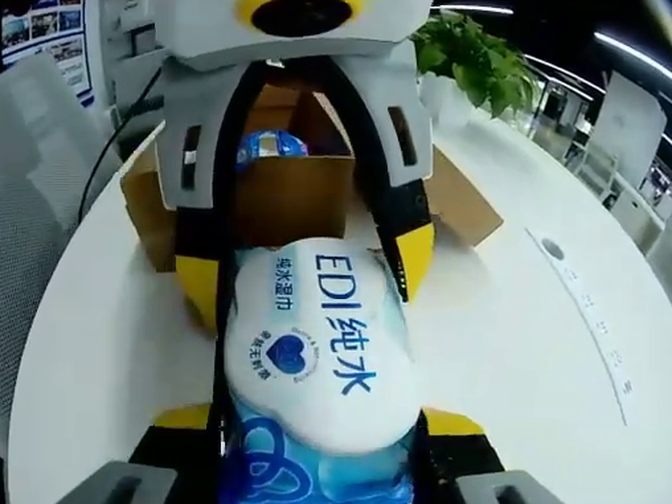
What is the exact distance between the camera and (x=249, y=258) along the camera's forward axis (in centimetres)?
13.2

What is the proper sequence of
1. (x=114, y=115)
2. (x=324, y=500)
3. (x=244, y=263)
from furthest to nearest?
(x=114, y=115)
(x=244, y=263)
(x=324, y=500)

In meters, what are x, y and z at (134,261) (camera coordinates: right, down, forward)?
(-0.177, 0.004, 0.200)

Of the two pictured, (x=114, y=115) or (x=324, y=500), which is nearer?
(x=324, y=500)

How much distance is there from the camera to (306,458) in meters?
0.072

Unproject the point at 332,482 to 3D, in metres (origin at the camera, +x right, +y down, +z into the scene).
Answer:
(0.000, 0.076, 0.070)

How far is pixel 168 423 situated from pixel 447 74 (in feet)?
2.293

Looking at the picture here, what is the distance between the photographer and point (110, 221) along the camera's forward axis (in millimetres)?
235

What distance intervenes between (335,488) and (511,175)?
0.576m

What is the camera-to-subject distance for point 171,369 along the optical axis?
0.143 metres

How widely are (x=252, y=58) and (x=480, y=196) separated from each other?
0.254m

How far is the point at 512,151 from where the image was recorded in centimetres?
60.6

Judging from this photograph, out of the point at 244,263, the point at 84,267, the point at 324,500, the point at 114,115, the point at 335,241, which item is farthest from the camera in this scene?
the point at 114,115

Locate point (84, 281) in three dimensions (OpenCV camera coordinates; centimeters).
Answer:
(-22.7, 2.0, 17.6)

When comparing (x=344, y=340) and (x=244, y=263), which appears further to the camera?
(x=244, y=263)

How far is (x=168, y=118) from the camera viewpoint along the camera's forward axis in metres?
0.085

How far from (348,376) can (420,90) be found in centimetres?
72.0

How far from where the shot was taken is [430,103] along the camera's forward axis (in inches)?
23.13

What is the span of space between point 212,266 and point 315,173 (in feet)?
0.290

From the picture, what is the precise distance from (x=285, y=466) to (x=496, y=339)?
190 millimetres

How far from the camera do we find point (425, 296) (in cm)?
21.3

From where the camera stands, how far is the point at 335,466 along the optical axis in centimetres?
7.2

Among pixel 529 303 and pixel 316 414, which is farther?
pixel 529 303
